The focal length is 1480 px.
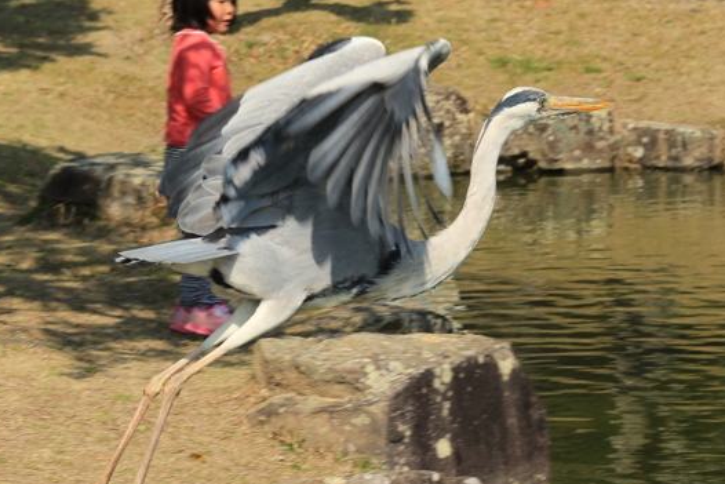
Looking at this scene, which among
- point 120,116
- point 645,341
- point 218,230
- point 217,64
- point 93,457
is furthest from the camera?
point 120,116

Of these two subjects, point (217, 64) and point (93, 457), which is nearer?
point (93, 457)

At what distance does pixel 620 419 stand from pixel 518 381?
1.43 meters

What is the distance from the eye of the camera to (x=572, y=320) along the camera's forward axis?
10385 millimetres

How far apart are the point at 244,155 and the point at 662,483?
3.55m

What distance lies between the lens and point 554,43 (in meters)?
20.2

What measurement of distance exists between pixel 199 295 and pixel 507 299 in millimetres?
2845

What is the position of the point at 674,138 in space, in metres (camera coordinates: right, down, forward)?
(3.48, -1.15, 16.67)

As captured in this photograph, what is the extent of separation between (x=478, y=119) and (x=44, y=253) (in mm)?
7043

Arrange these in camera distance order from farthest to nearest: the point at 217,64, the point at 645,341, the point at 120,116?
the point at 120,116 → the point at 645,341 → the point at 217,64

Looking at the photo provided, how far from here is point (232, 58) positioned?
19.2 m

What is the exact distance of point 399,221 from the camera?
534 centimetres

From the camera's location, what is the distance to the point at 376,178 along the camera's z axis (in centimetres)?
496

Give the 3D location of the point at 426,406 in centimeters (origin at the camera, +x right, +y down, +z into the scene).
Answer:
(30, 76, 688)

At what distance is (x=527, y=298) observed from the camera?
36.1 feet

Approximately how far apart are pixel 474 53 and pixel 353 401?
13419mm

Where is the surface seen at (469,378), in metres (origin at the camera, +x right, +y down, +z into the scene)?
(0.51, 0.65, 7.05)

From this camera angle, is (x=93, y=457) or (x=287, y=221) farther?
(x=93, y=457)

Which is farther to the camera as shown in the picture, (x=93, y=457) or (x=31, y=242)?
(x=31, y=242)

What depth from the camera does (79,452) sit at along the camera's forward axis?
266 inches

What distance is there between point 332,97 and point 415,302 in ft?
21.2

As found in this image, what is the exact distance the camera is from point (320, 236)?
5.24m

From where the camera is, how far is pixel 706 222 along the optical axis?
13663mm
